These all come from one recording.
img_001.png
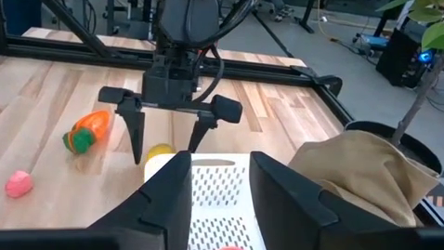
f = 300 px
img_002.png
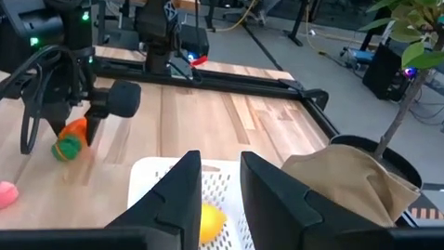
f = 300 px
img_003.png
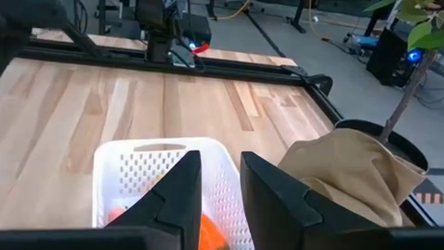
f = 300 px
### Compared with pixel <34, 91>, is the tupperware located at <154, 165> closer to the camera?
Yes

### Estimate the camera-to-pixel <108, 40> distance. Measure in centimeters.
74.4

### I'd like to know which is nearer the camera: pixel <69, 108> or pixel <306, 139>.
pixel <69, 108>

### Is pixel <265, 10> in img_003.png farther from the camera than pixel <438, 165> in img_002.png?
Yes

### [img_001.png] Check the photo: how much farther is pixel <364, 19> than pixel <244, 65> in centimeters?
455.6

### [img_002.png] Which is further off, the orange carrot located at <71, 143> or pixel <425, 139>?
pixel <425, 139>

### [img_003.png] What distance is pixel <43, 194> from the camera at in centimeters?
35.0

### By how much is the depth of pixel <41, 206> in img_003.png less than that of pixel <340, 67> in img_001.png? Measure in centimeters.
321.1

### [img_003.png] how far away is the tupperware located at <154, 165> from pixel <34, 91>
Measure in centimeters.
32.1

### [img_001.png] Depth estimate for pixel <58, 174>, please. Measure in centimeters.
37.9

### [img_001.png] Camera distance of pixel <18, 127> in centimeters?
43.3

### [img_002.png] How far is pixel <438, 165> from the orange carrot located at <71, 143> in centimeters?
295.5

